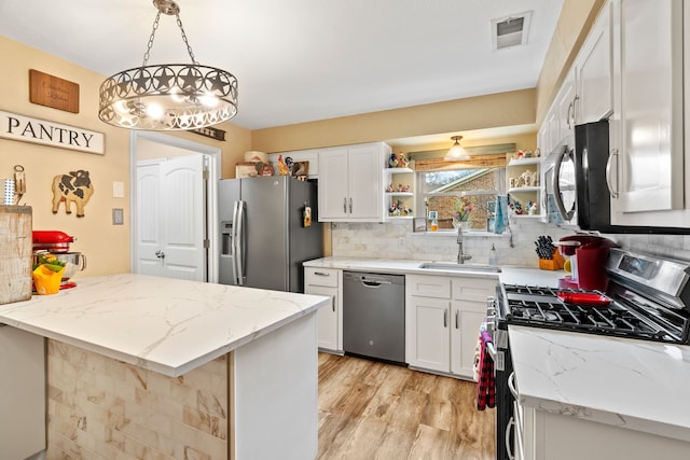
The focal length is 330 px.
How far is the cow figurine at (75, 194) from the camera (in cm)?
232.0
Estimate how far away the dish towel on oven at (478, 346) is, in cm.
167.9
